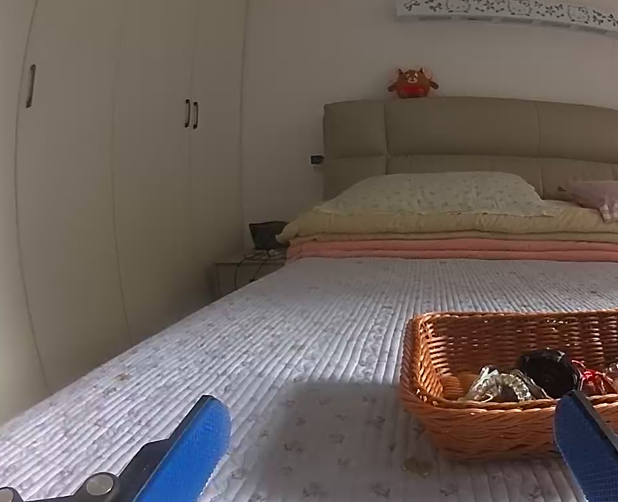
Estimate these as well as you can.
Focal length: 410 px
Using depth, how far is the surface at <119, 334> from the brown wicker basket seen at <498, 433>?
Around 137cm

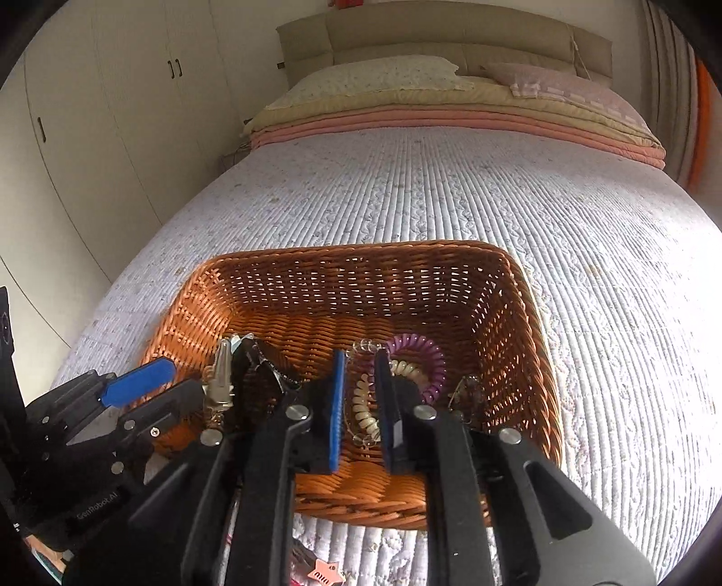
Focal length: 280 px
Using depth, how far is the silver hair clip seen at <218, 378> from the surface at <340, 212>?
Around 31cm

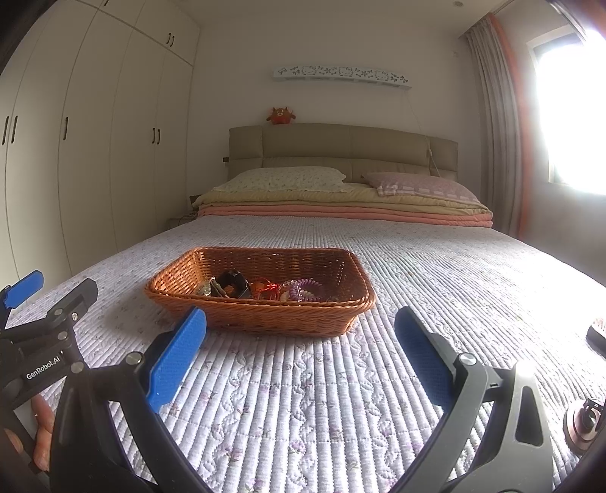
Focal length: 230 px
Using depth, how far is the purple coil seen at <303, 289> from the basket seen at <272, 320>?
Around 9cm

